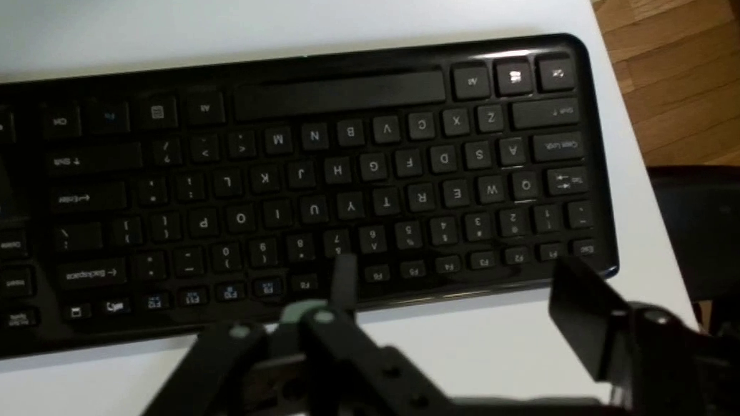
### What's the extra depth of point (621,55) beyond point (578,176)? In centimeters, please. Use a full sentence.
The depth of point (621,55) exceeds that of point (578,176) by 82.0 cm.

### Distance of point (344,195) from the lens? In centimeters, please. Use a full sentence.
The camera is separated from point (344,195) by 27.4 cm.

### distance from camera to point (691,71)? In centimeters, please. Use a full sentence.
The photo places point (691,71) at a depth of 113.1 cm.

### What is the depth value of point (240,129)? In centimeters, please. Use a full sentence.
Point (240,129) is at a depth of 27.4 cm.

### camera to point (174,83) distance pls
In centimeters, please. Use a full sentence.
Point (174,83) sits 27.3 cm from the camera.

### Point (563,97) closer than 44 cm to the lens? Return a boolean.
true

